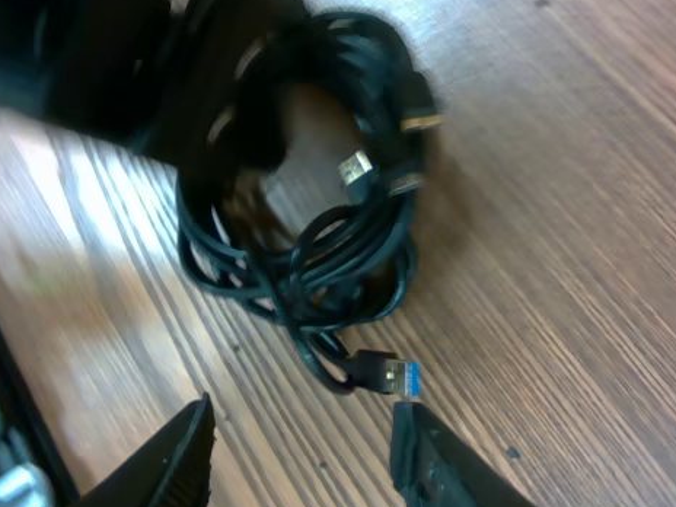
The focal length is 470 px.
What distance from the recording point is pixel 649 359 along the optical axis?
0.186m

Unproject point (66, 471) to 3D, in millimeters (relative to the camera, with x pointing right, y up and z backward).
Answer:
(-166, -133, -277)

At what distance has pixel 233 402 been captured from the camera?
24.2cm

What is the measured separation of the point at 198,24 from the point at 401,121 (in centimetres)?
7.6

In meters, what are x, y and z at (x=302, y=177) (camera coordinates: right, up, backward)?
(-0.018, 0.038, -0.232)

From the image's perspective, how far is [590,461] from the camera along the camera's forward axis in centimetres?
19.2

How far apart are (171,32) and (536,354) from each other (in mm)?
178

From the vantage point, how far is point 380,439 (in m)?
0.218

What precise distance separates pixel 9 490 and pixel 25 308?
0.355ft

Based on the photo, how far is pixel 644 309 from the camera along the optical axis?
187 mm

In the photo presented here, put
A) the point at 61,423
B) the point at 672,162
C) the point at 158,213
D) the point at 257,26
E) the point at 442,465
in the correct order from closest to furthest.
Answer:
the point at 442,465, the point at 257,26, the point at 672,162, the point at 158,213, the point at 61,423

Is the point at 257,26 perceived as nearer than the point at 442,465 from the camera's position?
No

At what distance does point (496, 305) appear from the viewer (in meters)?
0.203

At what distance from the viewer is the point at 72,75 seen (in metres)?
0.106

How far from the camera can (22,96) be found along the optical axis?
0.107 m

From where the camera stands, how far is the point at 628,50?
7.47 inches

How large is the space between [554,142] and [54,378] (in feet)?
0.996

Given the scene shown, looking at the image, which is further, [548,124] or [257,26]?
[548,124]

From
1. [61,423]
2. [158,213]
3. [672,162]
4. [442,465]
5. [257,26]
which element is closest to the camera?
[442,465]

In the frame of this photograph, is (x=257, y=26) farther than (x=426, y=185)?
No

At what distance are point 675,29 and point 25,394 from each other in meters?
0.382

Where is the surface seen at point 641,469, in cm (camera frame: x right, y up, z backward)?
(11.5, -8.2, -18.6)

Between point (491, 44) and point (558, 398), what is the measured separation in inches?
5.91
